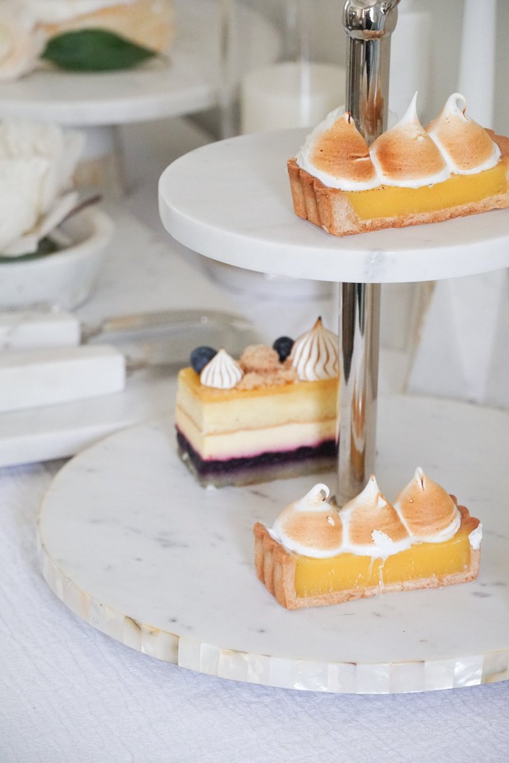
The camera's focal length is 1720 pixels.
Let me check the distance from the cream cake layer at (x=254, y=404) to the golden pastry crust at (x=285, y=561). Measure in cm.
=> 11.9 centimeters
How far back from the lens is the yellow lemon curd filling at (x=383, y=567)? Measure in cm.
=> 73.6 centimeters
From end to end, how long is the golden pastry crust at (x=285, y=561)? Measure in cm.
=> 9.5 centimeters
